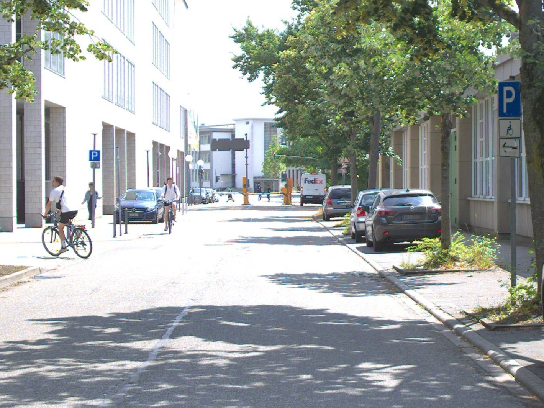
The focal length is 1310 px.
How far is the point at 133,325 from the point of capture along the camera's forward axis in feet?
48.4

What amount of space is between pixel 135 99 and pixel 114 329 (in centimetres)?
6038

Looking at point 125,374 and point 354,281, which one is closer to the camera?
point 125,374

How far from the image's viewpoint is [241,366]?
1138 cm

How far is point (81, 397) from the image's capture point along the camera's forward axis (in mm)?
9550

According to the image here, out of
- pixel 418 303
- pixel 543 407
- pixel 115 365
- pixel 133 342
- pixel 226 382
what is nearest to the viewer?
pixel 543 407

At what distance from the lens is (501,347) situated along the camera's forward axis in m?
12.3

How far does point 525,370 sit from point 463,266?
41.3ft

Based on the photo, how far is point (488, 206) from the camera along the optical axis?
41.1m

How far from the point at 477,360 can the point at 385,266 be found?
46.6 ft

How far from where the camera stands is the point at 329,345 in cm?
1293

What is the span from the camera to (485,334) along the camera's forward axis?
13.5 meters

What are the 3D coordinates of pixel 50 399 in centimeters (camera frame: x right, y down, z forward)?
(-161, 141, 957)

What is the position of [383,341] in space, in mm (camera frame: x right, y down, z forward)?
(1123, 1383, 13252)

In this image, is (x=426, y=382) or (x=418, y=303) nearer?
(x=426, y=382)

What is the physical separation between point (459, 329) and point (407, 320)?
4.07 ft

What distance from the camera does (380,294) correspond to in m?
19.6

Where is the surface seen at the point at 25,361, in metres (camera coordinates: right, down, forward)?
(-2.20, 1.39, 11.77)

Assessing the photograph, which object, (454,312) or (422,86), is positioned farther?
(422,86)

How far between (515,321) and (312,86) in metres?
50.3

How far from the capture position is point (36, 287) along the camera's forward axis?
2105 cm

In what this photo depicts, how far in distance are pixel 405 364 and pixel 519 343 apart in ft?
5.23

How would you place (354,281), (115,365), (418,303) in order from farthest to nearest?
(354,281), (418,303), (115,365)
